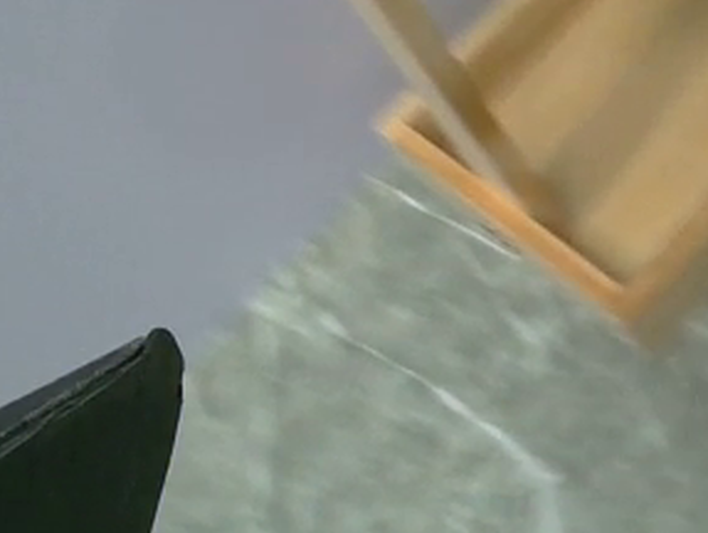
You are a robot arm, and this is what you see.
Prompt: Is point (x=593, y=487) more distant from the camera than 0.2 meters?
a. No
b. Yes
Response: b

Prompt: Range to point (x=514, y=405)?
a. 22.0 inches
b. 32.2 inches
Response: a

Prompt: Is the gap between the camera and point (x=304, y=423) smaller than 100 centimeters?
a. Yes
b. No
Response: a

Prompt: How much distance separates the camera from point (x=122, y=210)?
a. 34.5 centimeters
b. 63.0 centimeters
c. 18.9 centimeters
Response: b

